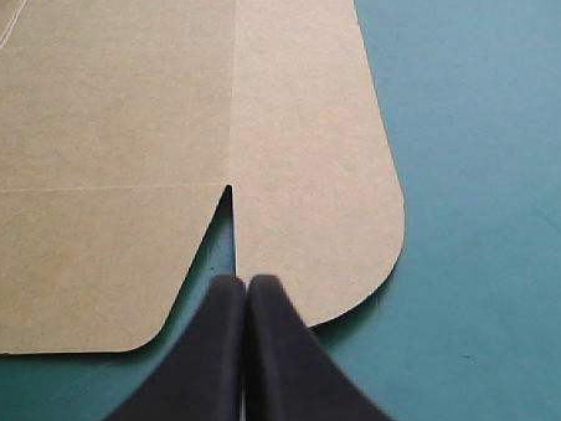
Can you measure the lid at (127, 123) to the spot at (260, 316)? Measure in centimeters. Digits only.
31.1
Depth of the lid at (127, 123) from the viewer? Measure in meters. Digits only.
0.388
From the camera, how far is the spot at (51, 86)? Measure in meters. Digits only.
0.411
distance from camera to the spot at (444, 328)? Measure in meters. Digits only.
0.303
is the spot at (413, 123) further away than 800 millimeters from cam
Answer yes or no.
no
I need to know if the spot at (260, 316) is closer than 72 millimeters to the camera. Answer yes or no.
no
